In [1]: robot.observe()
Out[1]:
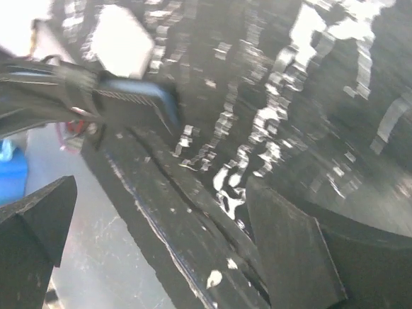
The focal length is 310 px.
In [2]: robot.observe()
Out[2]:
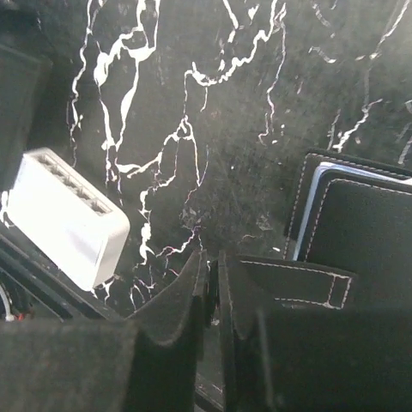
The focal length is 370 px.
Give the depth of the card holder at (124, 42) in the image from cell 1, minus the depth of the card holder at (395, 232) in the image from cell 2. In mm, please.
249 mm

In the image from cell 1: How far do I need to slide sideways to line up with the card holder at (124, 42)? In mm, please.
left: 47 mm

